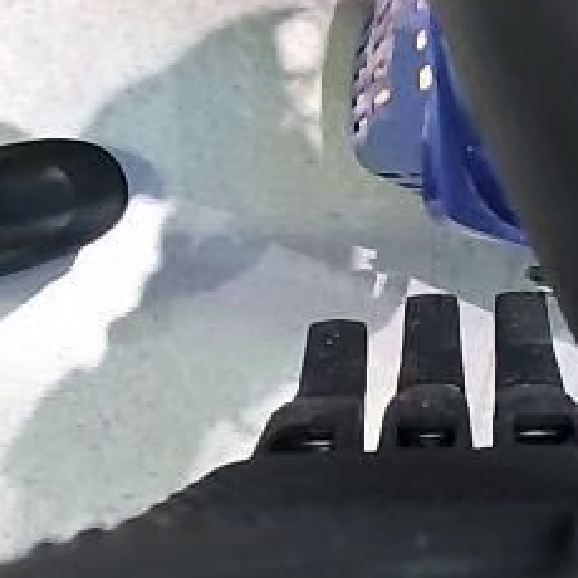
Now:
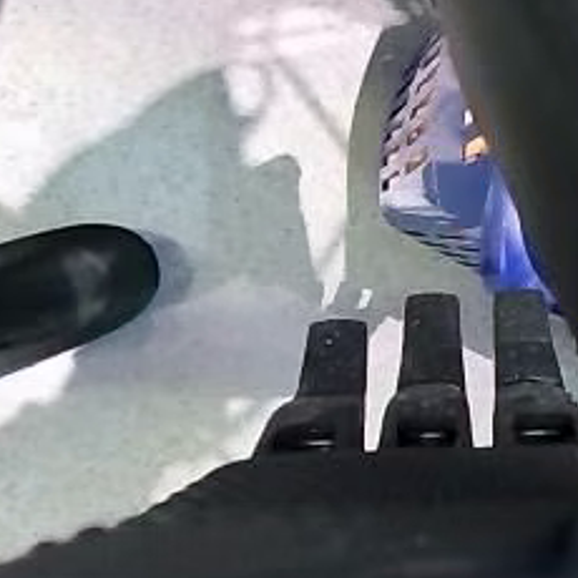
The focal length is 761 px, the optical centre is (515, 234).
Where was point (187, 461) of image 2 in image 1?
[158, 375]
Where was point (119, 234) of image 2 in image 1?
[84, 149]
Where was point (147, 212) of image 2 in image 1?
[112, 125]
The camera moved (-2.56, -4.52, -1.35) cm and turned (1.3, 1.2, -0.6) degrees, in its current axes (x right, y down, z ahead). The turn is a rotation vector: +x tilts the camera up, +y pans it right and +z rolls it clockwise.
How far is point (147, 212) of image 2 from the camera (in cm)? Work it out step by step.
Same point in image 1: (112, 125)
Lens distortion: small
Without the rotation = (112, 125) rotated by (-1.3, -1.2, 0.6) degrees = (94, 137)
Disparity in y = 137 − 212 = -75 px
Pixels from centre = 137 − 234 = -97 px
Depth = (focal length × move down − pixels from centre × move ahead) ÷ disparity = (761 × (-4.52) − (-97) × (-1.35)) ÷ (-75) = (-3439.72 − 130.95) ÷ (-75) = -3570.67 ÷ (-75) = 47.6 cm
